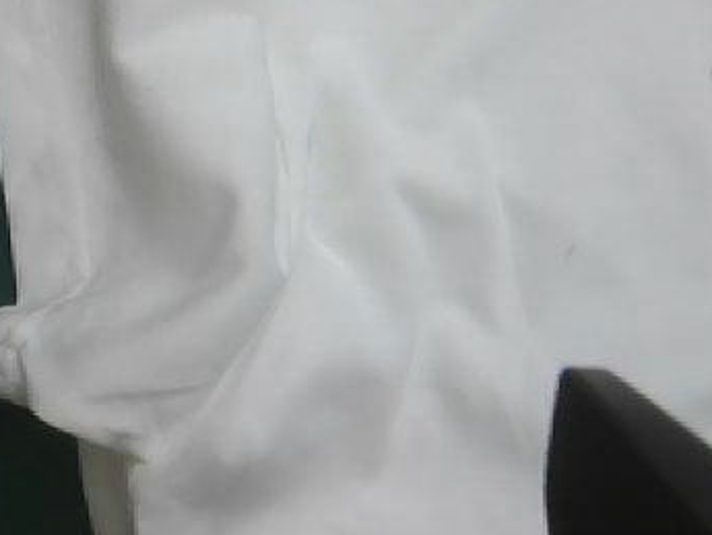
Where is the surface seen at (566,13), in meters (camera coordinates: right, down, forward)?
(0.064, -0.078, 0.315)

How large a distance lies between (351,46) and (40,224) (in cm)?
10.2

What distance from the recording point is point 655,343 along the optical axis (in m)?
0.304

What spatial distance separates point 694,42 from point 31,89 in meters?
0.201

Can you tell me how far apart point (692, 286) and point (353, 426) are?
0.111 meters

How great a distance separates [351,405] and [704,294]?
0.113 m

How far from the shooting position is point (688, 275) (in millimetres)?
310

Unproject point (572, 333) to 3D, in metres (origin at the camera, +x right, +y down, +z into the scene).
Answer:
(0.061, 0.018, 0.298)

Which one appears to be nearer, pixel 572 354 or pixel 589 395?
pixel 589 395

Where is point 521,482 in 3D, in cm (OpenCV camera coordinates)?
(4.4, 5.7, 28.8)

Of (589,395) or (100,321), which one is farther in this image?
(100,321)

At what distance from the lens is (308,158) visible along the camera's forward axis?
280 millimetres

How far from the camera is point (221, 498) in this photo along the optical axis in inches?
9.82

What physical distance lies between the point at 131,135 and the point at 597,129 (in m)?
0.139

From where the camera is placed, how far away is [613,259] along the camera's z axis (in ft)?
1.001

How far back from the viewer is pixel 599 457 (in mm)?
109

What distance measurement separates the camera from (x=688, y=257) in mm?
311

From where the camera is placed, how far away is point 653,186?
31.2 centimetres

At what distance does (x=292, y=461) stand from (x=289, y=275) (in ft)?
0.152

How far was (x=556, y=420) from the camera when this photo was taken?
0.401 feet
